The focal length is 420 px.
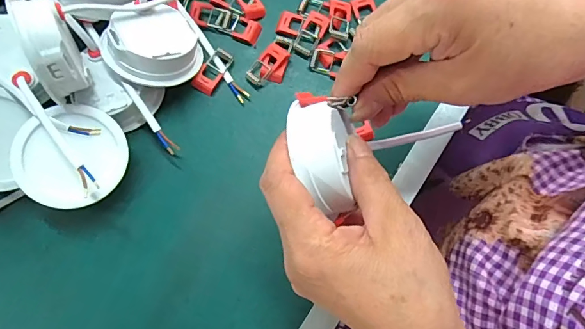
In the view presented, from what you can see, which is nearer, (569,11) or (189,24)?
(569,11)

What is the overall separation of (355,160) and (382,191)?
2.3 centimetres

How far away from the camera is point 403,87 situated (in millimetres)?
216

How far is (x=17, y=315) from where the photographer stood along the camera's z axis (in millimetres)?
292

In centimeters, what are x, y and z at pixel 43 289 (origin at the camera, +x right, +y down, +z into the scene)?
(-17.7, 8.9, 29.6)

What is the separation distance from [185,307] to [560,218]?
0.27 metres

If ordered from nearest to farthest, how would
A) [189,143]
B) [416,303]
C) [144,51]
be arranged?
[416,303]
[144,51]
[189,143]

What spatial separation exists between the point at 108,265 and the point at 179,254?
51 mm

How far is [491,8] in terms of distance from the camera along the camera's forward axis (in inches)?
6.91

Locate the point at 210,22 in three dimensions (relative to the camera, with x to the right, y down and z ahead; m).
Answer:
(-0.067, -0.117, 0.344)

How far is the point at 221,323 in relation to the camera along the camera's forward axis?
286 mm

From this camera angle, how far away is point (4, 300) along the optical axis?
294 millimetres

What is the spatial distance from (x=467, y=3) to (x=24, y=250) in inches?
12.75

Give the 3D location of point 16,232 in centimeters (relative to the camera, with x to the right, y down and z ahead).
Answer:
(-20.2, 5.0, 30.6)

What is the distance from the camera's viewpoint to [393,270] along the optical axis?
7.35 inches

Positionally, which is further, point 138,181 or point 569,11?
point 138,181

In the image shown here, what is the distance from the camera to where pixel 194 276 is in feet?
0.97

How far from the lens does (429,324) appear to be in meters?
0.18

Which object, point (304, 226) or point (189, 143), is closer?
point (304, 226)

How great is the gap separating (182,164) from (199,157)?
1.3cm

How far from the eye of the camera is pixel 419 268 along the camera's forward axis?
189 mm

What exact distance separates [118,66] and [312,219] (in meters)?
0.19

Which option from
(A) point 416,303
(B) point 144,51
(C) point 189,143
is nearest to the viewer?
(A) point 416,303
